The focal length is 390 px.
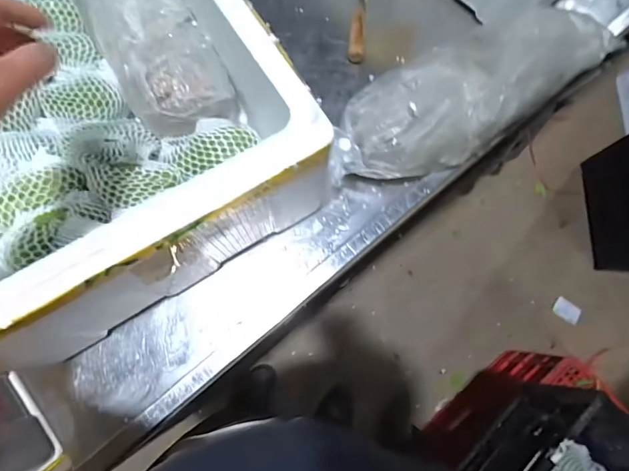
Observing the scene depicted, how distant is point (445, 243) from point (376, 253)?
0.22m

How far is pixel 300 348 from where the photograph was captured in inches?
46.14

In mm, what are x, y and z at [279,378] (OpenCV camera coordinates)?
(-104, 428, 1170)

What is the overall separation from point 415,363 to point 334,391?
26.8 cm

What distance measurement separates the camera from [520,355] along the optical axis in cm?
112.3

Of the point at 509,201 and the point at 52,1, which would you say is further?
the point at 509,201

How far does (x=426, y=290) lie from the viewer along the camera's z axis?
4.061ft

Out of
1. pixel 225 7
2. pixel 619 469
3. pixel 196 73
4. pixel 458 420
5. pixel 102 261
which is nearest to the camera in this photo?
pixel 102 261

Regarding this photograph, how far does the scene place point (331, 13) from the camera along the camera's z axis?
1.923ft

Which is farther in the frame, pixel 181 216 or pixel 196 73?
pixel 196 73

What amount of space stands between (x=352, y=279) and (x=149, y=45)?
0.91 metres

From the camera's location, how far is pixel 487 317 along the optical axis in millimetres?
1266

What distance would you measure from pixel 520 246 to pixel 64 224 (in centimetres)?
123.5

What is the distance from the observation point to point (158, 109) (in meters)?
0.44

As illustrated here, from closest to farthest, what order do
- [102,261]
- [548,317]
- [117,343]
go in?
[102,261] < [117,343] < [548,317]

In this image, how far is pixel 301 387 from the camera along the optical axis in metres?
1.15

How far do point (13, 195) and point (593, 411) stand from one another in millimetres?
877

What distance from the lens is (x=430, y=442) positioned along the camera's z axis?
114.0cm

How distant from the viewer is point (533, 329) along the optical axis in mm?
1273

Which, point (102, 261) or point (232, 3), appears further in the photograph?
point (232, 3)

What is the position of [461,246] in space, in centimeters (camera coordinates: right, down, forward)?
(46.3, 3.4, 122.8)

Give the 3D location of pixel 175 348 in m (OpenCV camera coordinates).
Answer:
(-0.168, 0.136, 0.470)

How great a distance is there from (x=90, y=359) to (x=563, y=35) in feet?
2.23
